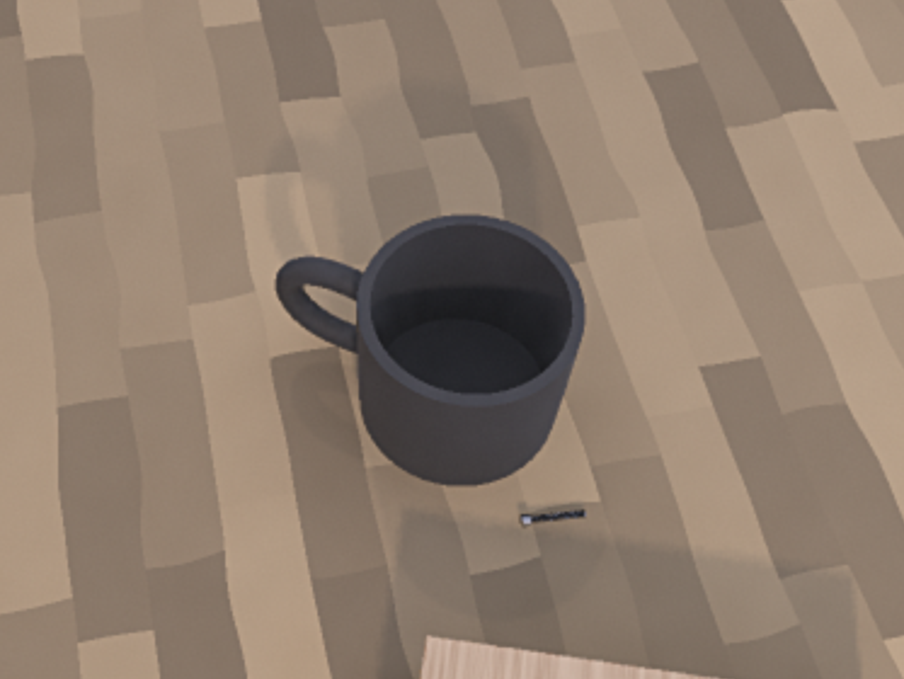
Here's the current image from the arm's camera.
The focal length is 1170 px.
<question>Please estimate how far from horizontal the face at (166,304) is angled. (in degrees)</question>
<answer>0°</answer>
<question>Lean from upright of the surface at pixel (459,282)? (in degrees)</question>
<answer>1°</answer>
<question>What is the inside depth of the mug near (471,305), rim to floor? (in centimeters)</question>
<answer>5.8 centimetres</answer>
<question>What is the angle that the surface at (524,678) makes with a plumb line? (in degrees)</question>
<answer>90°</answer>
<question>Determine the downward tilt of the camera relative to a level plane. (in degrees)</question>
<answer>58°</answer>
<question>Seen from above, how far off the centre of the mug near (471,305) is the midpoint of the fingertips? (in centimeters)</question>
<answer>18.0 centimetres</answer>
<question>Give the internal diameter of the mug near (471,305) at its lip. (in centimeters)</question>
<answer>6.6 centimetres</answer>
